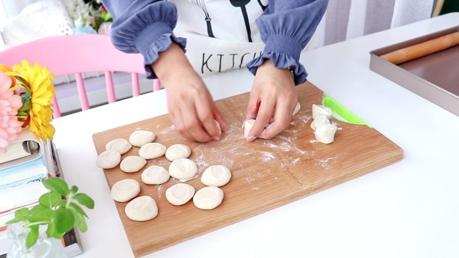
How wide must the gripper open to fit around the round dough piece at 142,208 (millimetres)? Roughly is fine. Answer in a sentence.
Answer:
For the round dough piece at 142,208, the width is 54 mm.
Does the round dough piece at 142,208 or the green dough scraper at 342,111 sit farther from the camera? Answer in a sentence.
Answer:
Of the round dough piece at 142,208 and the green dough scraper at 342,111, the one with the larger depth is the green dough scraper.
